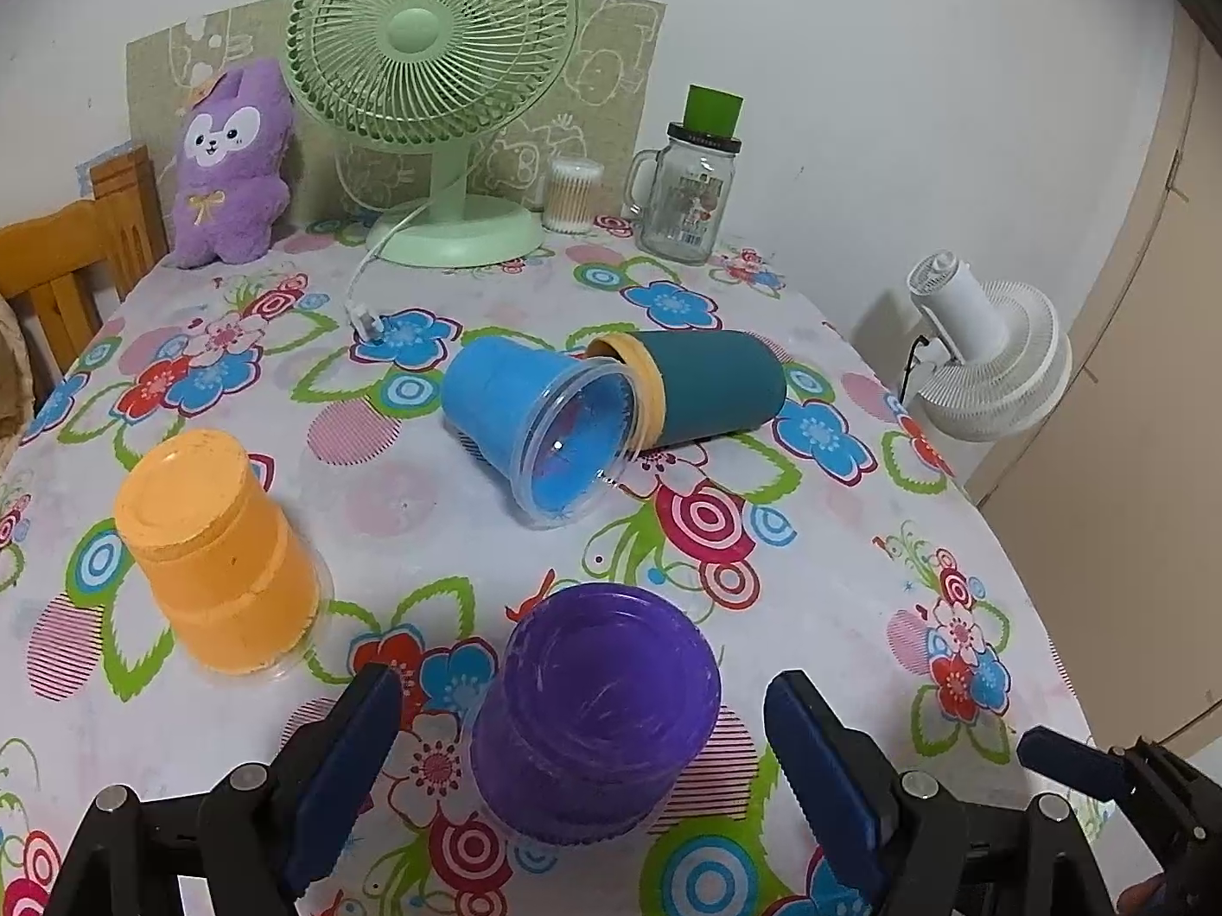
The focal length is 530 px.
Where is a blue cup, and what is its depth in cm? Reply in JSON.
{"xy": [522, 396], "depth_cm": 20.8}
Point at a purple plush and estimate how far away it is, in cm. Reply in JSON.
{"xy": [229, 197], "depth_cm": 34.7}
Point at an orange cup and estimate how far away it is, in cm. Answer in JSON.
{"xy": [225, 563], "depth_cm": 14.0}
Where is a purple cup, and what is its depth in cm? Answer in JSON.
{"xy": [604, 696], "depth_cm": 11.5}
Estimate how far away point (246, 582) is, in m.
0.151
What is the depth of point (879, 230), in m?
0.605
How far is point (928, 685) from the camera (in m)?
0.214
